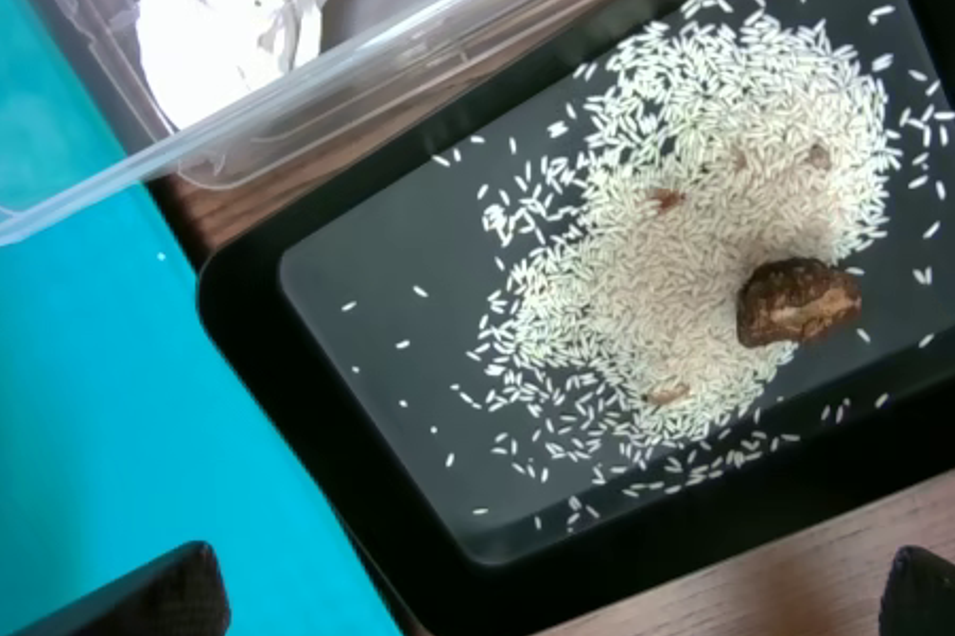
[INFO] tray pixel: (x=336, y=289)
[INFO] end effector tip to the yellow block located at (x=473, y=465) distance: not in the image
